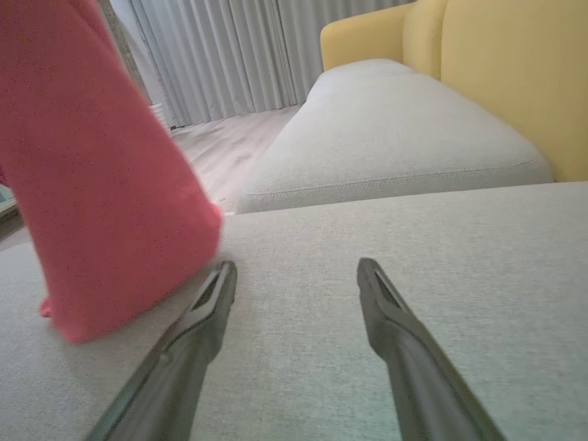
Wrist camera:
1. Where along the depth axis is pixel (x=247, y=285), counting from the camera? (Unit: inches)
Somewhere near 10 in.
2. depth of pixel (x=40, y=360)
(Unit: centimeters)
Roughly 22 cm.
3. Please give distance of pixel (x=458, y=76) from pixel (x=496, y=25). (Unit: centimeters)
34 cm
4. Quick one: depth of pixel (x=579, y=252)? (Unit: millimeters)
213 mm, roughly.
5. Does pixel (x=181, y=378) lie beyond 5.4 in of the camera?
No.
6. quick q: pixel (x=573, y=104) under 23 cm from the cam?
No.
